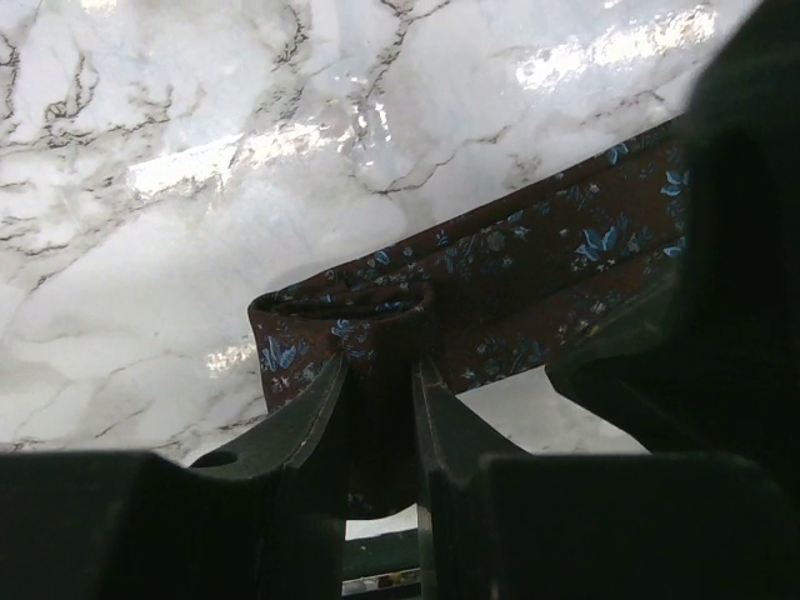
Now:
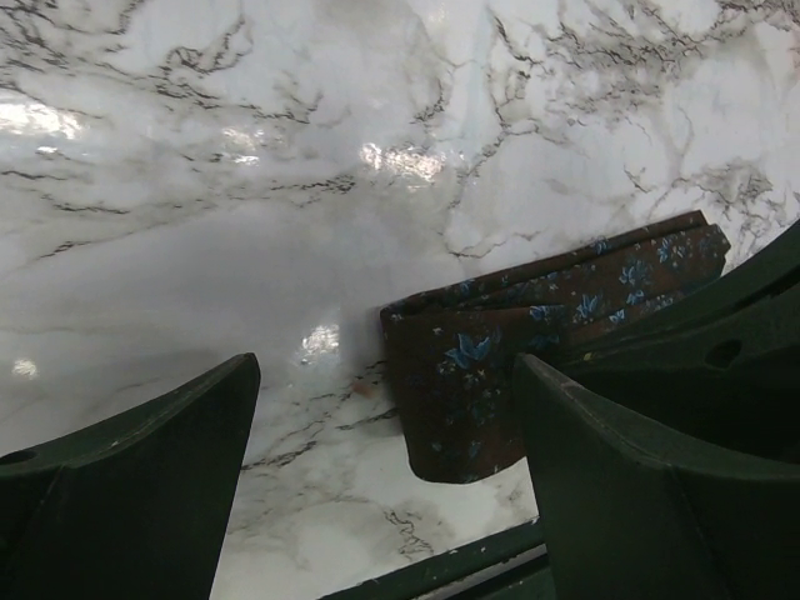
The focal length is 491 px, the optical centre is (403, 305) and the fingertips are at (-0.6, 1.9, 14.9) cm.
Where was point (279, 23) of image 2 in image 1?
[111, 42]
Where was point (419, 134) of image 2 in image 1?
[287, 78]
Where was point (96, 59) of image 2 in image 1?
[6, 141]
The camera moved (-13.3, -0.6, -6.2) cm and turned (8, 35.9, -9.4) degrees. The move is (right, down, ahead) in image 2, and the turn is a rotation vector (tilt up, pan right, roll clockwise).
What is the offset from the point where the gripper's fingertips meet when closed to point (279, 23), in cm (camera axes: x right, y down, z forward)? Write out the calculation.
In image 1: (111, 42)
Lens distortion: small
With the camera's turn undone = (111, 42) rotated by (-8, -35.9, 9.4) degrees = (-484, -187)
Disparity in x = -484 − 279 = -763 px
Pixels from centre = -484 − 403 = -887 px
Depth = (focal length × move right − pixels from centre × move ahead) / disparity = (491 × (-13.3) − (-887) × (-6.2)) / (-763) = (-6530.3 − 5499.4) / (-763) = -12029.7 / (-763) = 15.8 cm
Right of the camera ≈ -4.0 cm
Down from the camera ≈ -9.3 cm
Offset = (right, down, depth) − fingertips = (-4.0, -9.3, 15.8) − (-0.6, 1.9, 14.9) = (-3.4, -11.2, 0.9) cm
Between the fingers? no
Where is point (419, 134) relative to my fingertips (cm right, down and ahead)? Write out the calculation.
In image 1: (287, 78)
Lens distortion: small
With the camera's turn undone = (287, 78) rotated by (-8, -35.9, 9.4) degrees = (-76, 31)
Disparity in x = -76 − 419 = -495 px
Pixels from centre = -76 − 403 = -479 px
Depth = (focal length × move right − pixels from centre × move ahead) / disparity = (491 × (-13.3) − (-479) × (-6.2)) / (-495) = (-6530.3 − 2969.8) / (-495) = -9500.1 / (-495) = 19.2 cm
Right of the camera = (x − centre x) × depth / focal length = (419 − 403) × 19.2 / 491 = 0.6 cm
Down from the camera = (y − centre y) × depth / focal length = (134 − 305) × 19.2 / 491 = -6.7 cm
Offset = (right, down, depth) − fingertips = (0.6, -6.7, 19.2) − (-0.6, 1.9, 14.9) = (1.2, -8.6, 4.3) cm
Between the fingers? no
